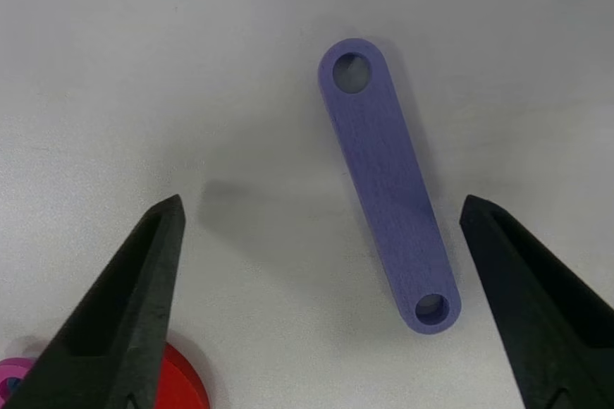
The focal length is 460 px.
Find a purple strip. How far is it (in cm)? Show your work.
Location: (386, 191)
Edge pixels: (341, 41), (438, 332)
Apparent size = sqrt((438 - 341)^2 + (332 - 41)^2) = 307 px
Physical size: about 8.7 cm
Depth = focal length * physical size / apparent size = 460 * 8.7 / 307 = 13.0 cm
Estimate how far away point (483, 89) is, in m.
0.126
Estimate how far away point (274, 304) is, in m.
0.141
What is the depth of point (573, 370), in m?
0.073
